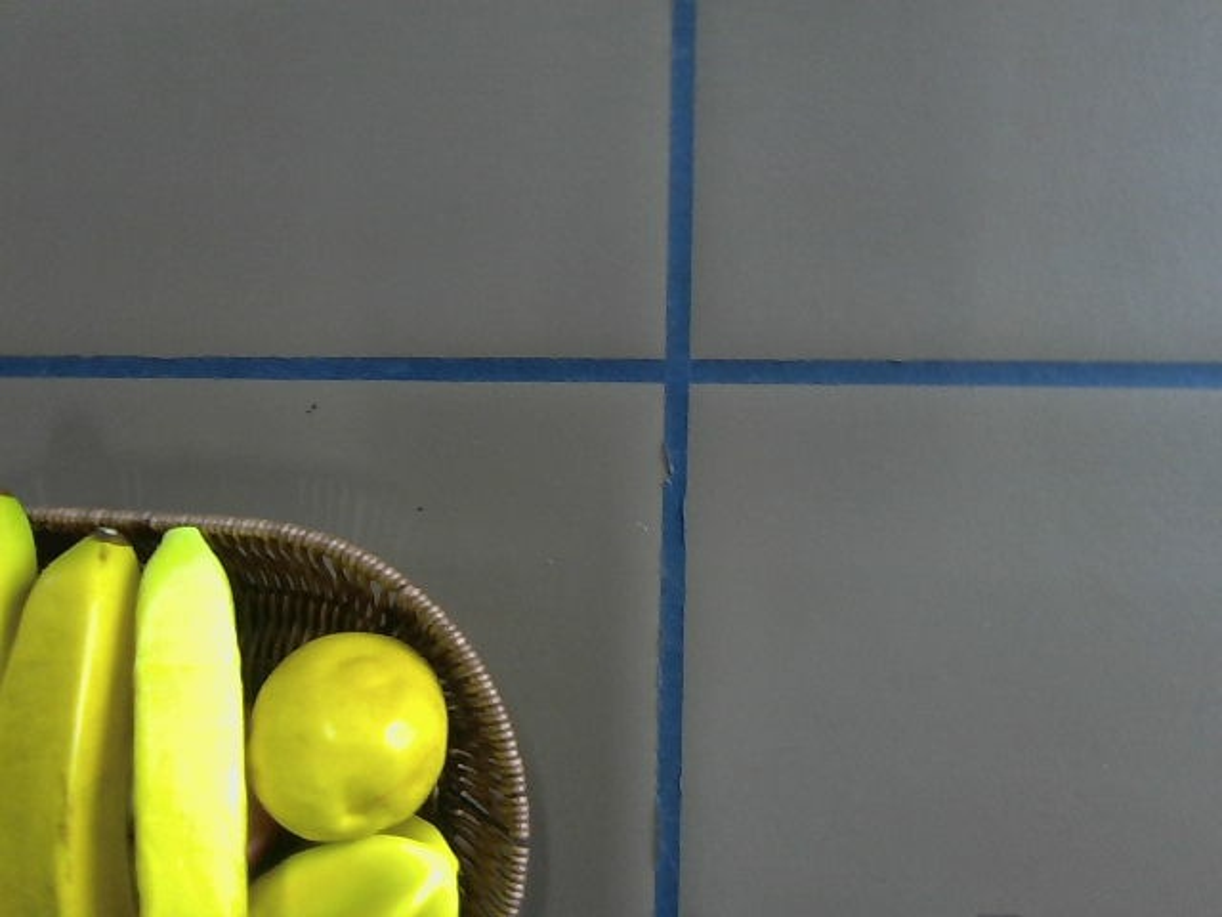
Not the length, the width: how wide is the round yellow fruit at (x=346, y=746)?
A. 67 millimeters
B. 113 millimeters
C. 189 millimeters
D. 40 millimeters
A
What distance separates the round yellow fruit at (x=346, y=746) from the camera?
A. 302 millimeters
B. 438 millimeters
A
